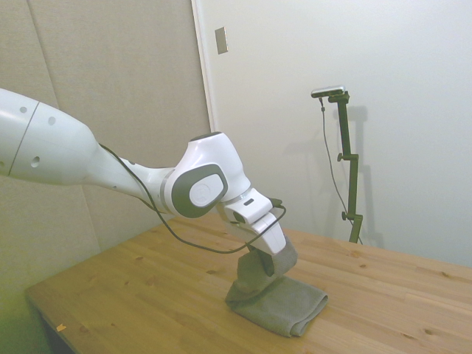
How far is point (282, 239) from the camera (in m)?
0.552
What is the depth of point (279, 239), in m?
0.550
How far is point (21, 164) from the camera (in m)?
0.368
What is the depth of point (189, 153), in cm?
53.5
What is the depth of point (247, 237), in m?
0.622
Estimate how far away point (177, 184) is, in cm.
49.4
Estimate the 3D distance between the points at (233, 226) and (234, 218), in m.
0.093
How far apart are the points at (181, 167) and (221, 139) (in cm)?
9.3
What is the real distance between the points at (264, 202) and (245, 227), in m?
0.087
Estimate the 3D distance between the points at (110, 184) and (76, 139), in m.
0.147
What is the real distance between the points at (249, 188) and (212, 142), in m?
0.120
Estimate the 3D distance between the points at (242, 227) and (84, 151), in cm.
34.1
